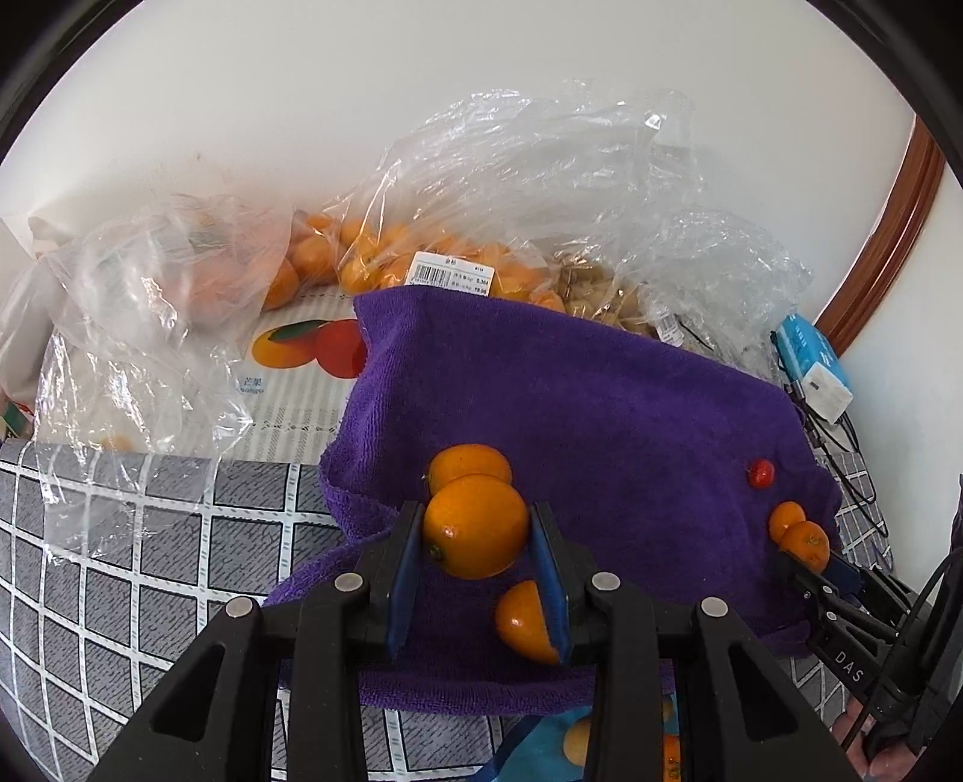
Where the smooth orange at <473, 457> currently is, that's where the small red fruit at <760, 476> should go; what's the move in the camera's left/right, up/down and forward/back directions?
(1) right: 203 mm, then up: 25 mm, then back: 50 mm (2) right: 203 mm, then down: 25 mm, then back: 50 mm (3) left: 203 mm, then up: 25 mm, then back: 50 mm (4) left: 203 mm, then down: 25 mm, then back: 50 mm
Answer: (3)
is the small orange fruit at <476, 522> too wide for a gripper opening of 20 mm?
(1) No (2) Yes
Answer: (2)
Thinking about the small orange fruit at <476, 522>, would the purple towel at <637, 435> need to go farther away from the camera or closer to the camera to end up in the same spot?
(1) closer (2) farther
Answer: (1)
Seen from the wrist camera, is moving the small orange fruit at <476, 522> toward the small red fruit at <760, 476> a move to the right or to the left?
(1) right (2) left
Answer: (1)
